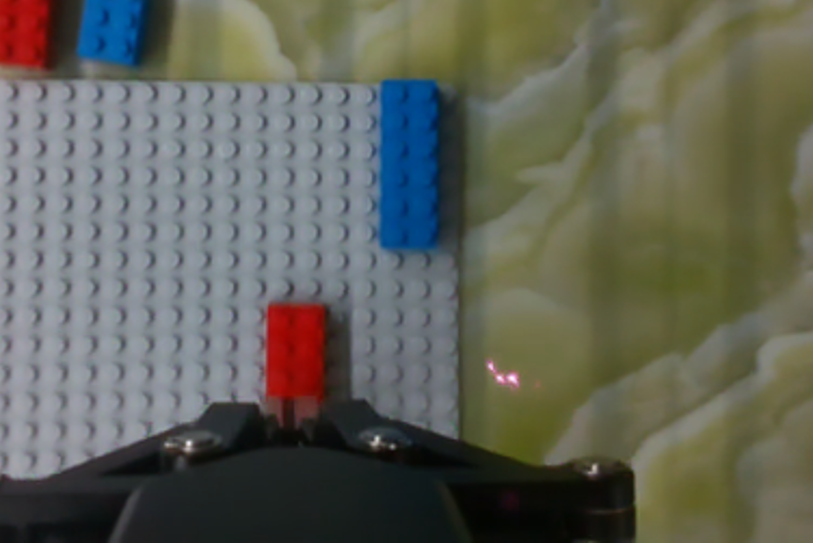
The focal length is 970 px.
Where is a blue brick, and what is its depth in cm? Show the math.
Location: (411, 98)
Edge pixels: (409, 81), (409, 247)
Apparent size = 247 - 81 = 166 px
Physical size ≈ 4.7 cm
Distance from the camera = focal length × physical size / apparent size = 970 × 4.7 / 166 = 27.5 cm
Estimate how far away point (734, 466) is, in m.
0.284
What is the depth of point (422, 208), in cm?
27.3
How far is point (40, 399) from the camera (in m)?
0.277
